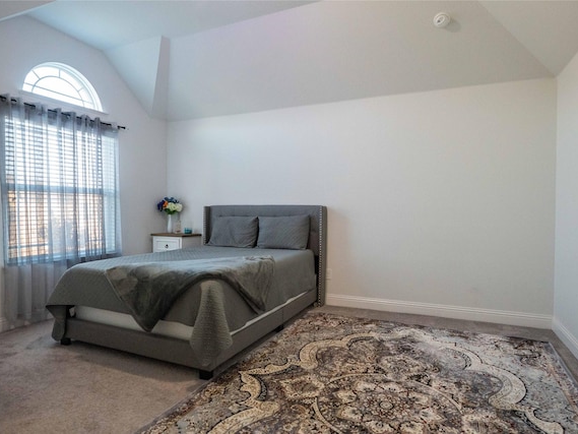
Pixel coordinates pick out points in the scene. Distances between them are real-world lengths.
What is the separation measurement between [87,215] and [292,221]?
2187 mm

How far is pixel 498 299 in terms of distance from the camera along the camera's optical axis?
332 cm

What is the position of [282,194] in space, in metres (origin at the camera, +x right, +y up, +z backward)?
(-0.07, 0.27, -4.26)

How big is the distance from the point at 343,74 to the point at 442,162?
135cm

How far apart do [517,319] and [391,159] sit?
196 centimetres

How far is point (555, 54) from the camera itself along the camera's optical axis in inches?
108

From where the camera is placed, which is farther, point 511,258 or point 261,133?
point 261,133

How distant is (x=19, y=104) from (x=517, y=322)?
16.3 feet

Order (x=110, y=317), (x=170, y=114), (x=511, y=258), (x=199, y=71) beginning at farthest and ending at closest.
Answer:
(x=170, y=114) > (x=199, y=71) > (x=511, y=258) > (x=110, y=317)

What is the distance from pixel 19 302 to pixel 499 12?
4.74 m

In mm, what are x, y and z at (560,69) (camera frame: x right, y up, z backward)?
(2302, 1250, -2922)

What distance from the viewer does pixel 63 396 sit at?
205cm

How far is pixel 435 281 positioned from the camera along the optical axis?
356cm

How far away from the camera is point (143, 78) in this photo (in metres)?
4.23

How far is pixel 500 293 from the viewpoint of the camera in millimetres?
3306

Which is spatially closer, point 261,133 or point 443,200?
point 443,200

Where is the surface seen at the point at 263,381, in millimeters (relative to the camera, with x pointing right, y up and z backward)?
(-154, -1014, -2180)

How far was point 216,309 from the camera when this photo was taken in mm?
2185

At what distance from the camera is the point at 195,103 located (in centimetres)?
455

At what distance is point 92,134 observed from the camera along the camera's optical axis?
3.92 metres

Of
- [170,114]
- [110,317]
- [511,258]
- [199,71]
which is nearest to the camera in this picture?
[110,317]

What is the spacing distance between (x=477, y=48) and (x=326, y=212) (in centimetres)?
212
